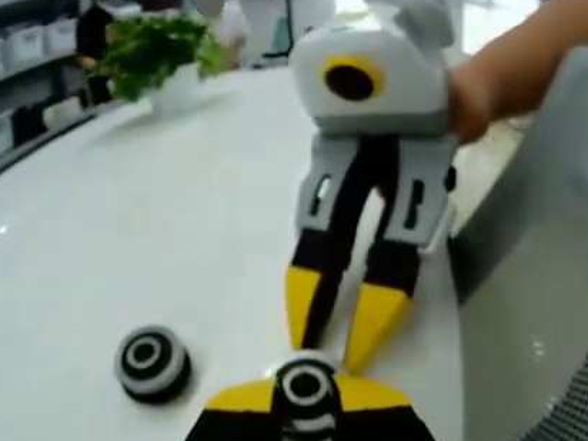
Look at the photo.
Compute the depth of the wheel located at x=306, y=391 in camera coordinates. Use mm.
approx. 121 mm
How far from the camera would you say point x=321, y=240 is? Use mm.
approx. 156 mm
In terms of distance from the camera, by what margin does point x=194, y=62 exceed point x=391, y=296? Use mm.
approx. 544 mm
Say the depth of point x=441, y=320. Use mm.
approx. 161 mm
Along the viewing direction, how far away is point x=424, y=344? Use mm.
approx. 148 mm
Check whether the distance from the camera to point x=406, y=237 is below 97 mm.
no
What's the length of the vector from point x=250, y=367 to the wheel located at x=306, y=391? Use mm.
approx. 38 mm
